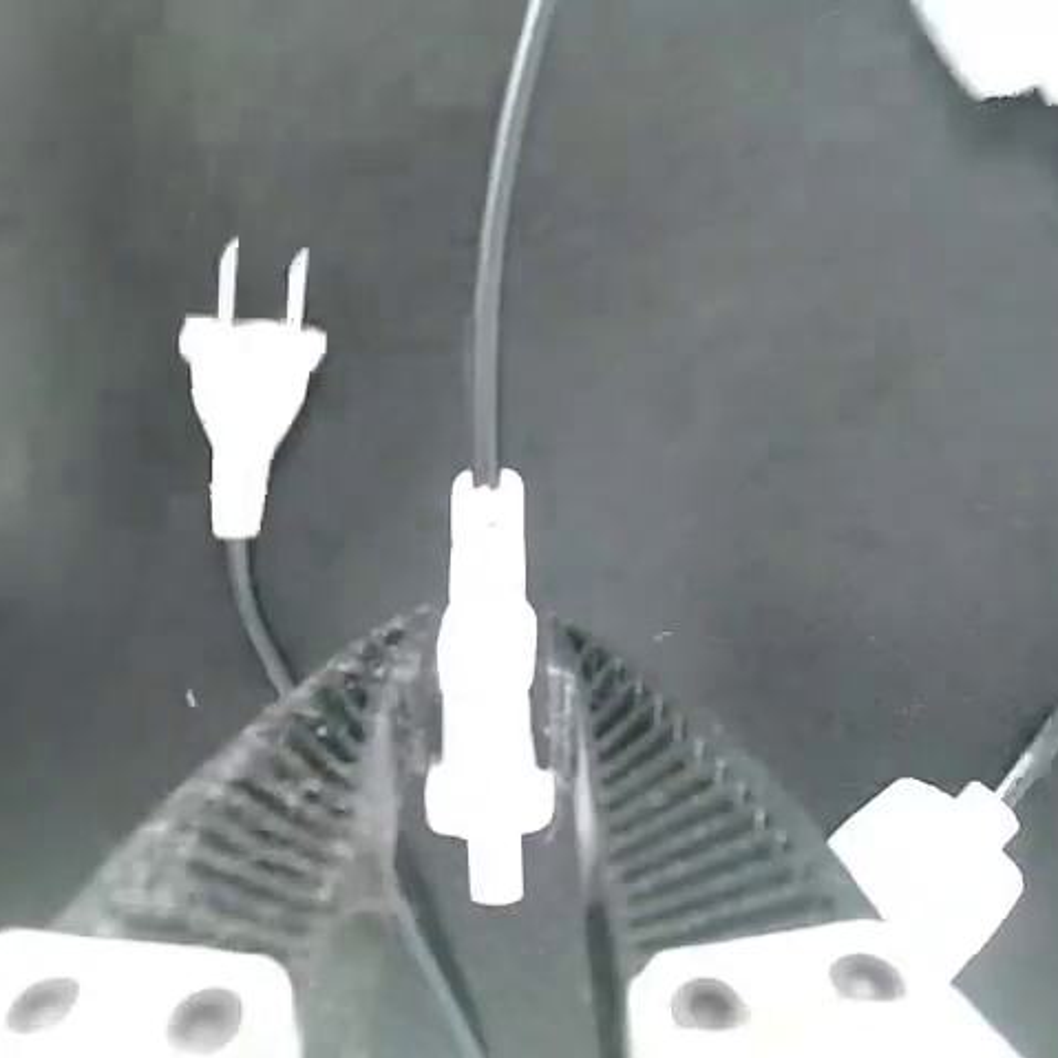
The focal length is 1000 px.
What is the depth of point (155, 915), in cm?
8.3
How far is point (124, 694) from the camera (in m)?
0.203
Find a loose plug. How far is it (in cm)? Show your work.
Position in the image: (248, 392)
Endpoints: (188, 367), (301, 409)
Apparent size = √((301 − 188)² + (409 − 367)²) = 121 px
Real size ≈ 2.2 cm
Distance from the camera = focal length × real size ÷ apparent size = 1000 × 2.2 ÷ 121 = 18.2 cm
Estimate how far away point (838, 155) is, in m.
0.193
